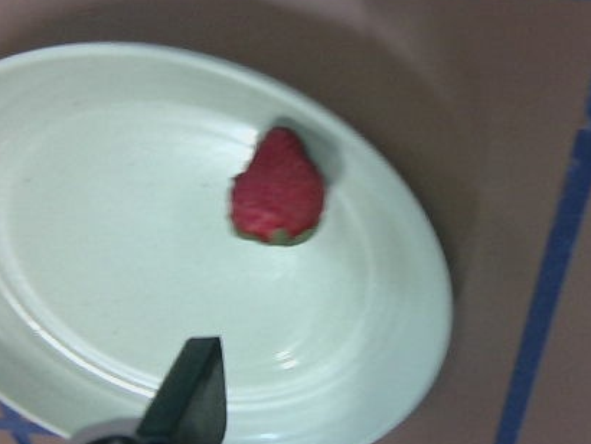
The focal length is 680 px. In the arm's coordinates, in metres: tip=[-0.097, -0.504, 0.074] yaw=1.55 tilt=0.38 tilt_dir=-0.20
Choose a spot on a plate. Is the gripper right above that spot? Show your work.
Plate: at (71, 247)
Where the gripper would land: (430, 177)
Gap right in the picture ≈ -0.129 m
Gap up in the picture ≈ -0.031 m
Picture right, in the arm's axes = (cos(yaw), sin(yaw)) = (cos(1.55), sin(1.55)) = (0.021, 1.000)
Picture up, in the arm's axes = (-sin(yaw), cos(yaw)) = (-1.000, 0.021)
Move = gap right × picture right + gap up × picture up = -0.129 × (0.021, 1.000) + (-0.031) × (-1.000, 0.021) = (0.028, -0.130) m
New position = tip + move = (-0.097, -0.504) + (0.028, -0.130) = (-0.069, -0.634) m
Distance to move = √(0.028² + (-0.130)²) = 0.133 m
Lined up (within 0.02 m)? 0.133 ≥ 0.02, so no
